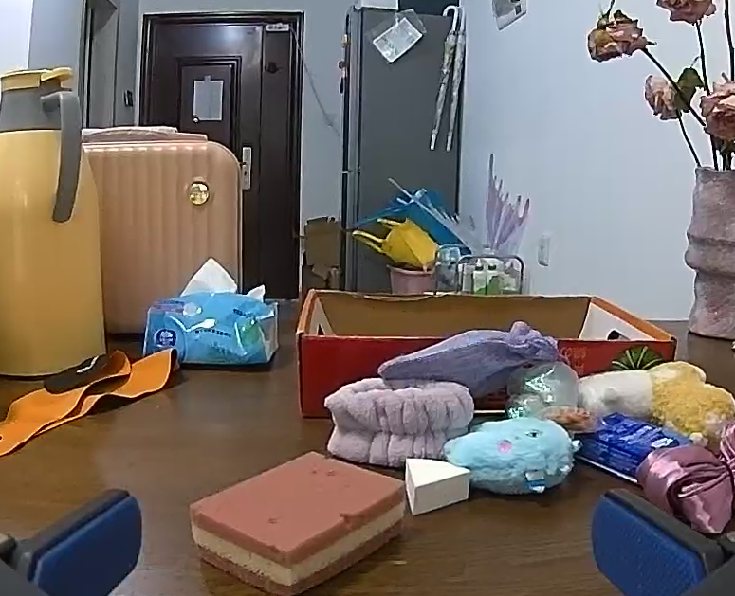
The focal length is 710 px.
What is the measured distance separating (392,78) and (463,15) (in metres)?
0.474

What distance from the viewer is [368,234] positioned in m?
3.236

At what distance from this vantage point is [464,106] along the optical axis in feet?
10.910

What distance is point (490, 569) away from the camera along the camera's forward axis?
34.7cm

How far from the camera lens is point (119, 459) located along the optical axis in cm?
47.5

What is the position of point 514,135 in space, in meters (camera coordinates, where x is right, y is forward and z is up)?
(0.553, 2.593, 0.614)

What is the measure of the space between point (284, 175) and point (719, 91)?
14.675ft

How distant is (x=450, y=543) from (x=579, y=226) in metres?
1.740

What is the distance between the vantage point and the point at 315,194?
5.085 metres

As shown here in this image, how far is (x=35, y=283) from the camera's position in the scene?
63.6 cm

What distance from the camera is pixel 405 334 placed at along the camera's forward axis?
2.578 feet

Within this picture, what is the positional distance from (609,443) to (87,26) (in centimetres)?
404.1

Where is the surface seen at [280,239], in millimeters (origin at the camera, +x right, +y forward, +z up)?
(-632, 5117, 428)

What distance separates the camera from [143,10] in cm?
470.7

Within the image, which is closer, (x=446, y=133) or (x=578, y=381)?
(x=578, y=381)

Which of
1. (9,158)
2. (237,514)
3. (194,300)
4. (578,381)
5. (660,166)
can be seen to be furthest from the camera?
(660,166)

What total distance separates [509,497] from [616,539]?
0.321 meters

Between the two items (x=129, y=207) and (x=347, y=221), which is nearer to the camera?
(x=129, y=207)

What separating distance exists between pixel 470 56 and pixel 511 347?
292.6 centimetres

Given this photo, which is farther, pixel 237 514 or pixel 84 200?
pixel 84 200

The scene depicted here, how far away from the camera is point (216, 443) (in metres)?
0.511

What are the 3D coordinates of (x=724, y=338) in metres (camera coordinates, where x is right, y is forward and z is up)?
(0.498, 0.903, -0.054)

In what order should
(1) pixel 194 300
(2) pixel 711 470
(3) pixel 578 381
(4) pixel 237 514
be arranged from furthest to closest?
(1) pixel 194 300, (3) pixel 578 381, (2) pixel 711 470, (4) pixel 237 514
